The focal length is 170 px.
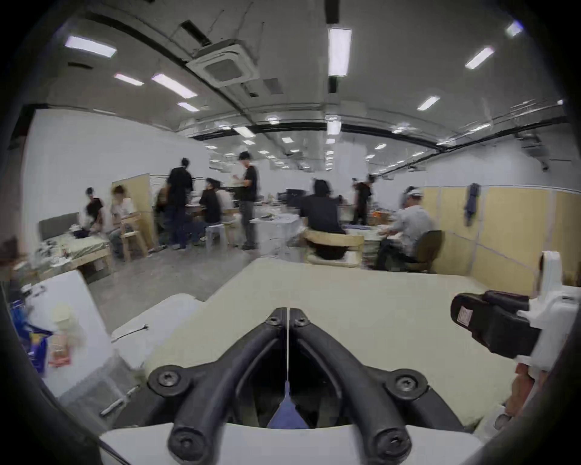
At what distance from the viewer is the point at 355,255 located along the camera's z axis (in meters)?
1.626

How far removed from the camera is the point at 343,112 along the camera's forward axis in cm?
566.9

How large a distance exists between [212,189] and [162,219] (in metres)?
1.105

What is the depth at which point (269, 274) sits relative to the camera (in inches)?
42.84

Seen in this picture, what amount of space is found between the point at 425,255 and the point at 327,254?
1.066 metres

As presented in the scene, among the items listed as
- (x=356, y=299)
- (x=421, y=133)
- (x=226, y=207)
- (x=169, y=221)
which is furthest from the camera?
(x=421, y=133)

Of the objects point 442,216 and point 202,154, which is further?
point 202,154

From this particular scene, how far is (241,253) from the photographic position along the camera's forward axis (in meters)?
2.809

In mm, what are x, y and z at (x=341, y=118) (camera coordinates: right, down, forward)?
(1987, -4535, 5615)

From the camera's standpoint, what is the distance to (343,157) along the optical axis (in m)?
6.235

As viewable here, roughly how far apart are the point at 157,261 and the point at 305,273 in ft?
7.985

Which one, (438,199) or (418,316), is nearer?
(418,316)

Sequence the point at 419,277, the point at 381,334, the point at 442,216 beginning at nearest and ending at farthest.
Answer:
the point at 381,334 → the point at 419,277 → the point at 442,216

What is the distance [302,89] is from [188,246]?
253.17 inches

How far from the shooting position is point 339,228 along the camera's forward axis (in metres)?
1.459

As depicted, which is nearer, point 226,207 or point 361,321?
point 361,321

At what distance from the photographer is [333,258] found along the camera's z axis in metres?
1.501

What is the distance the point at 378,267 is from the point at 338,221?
1100 mm

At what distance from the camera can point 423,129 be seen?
16.603 feet

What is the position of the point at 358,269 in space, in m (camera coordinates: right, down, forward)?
(0.503, 0.272, 1.203)

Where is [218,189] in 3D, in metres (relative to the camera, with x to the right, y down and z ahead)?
(-1.366, -0.818, 2.993)

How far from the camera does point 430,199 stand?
227.1 centimetres

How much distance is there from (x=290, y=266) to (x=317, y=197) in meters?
0.842
